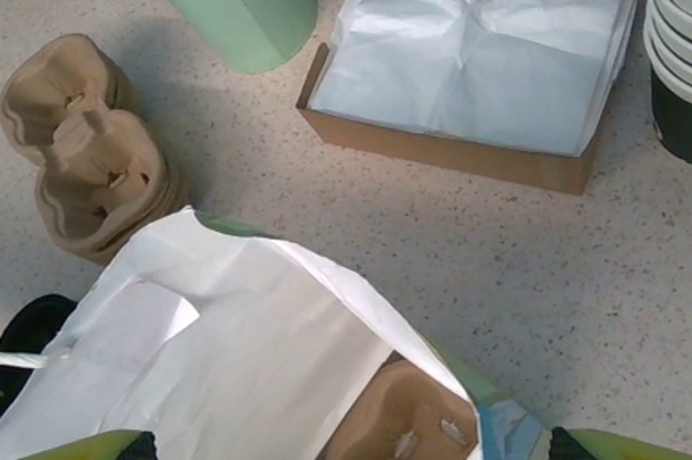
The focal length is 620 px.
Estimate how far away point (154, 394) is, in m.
0.236
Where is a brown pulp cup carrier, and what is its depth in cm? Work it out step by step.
Pixel: (70, 78)
Opposite edges: (1, 128), (114, 63)
Size in the image = √((114 − 1)² + (128 − 63)²) = 130 px
Actual size ≈ 11.3 cm
Depth = focal length × actual size ÷ size in the image = 620 × 11.3 ÷ 130 = 53.9 cm
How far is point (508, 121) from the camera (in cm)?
40.8
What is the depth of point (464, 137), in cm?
41.2
